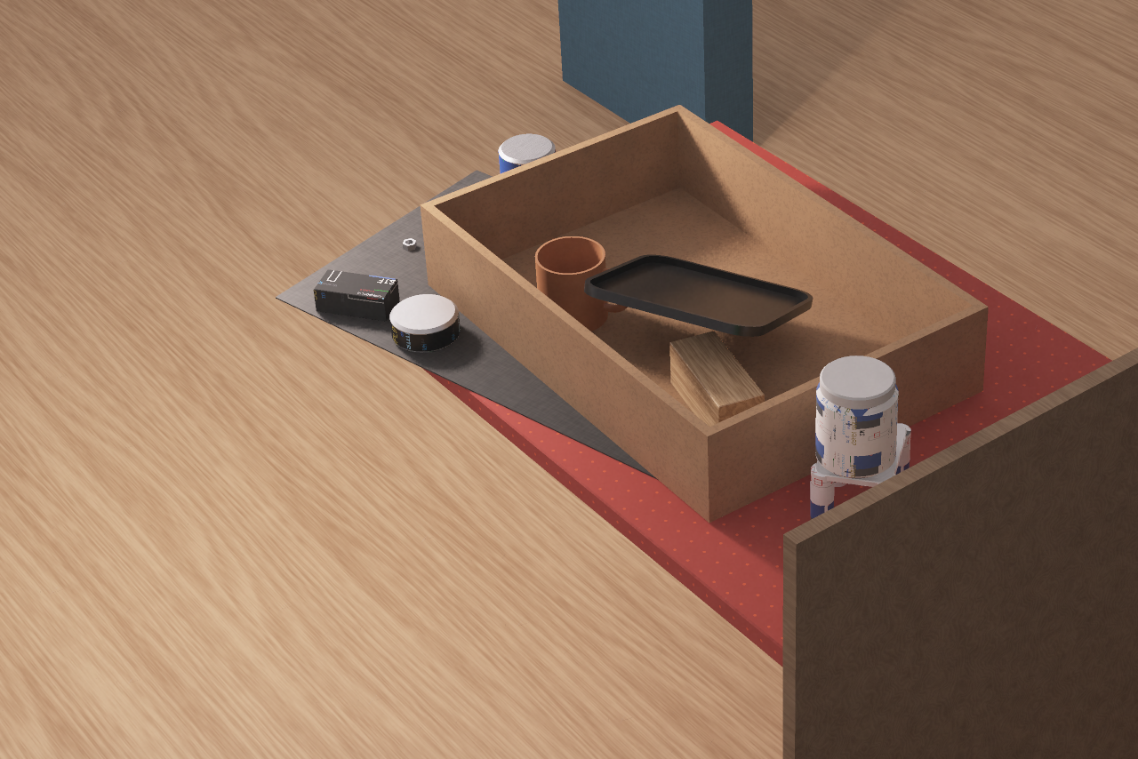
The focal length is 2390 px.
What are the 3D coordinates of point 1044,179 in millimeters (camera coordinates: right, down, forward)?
(954, -403, 4802)

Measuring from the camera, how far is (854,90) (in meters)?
5.132

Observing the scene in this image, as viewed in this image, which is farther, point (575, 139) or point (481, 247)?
point (575, 139)

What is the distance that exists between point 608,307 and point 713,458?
40.5cm

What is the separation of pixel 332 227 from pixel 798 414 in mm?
2296

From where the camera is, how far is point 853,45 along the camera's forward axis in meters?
5.293

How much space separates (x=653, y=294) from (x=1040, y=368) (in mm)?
470

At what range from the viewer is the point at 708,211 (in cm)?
315.2

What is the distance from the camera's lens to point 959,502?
2.482 metres

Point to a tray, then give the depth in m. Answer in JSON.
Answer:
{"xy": [699, 295], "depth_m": 2.849}

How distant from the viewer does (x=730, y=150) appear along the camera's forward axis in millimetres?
3062

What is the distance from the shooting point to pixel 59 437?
13.993 feet

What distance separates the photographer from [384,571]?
392.1 cm

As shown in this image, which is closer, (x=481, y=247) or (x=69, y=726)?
(x=481, y=247)

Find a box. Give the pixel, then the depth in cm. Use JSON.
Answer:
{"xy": [356, 295], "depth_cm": 297.8}

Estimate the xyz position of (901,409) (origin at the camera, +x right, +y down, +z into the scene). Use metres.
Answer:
(0.380, 0.034, 2.736)

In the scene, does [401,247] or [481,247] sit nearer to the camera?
[481,247]

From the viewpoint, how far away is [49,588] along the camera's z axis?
12.893ft

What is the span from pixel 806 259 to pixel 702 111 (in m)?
1.846
